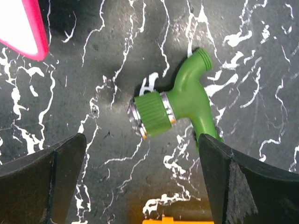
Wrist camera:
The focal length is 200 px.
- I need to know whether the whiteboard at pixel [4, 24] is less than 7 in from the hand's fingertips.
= Yes
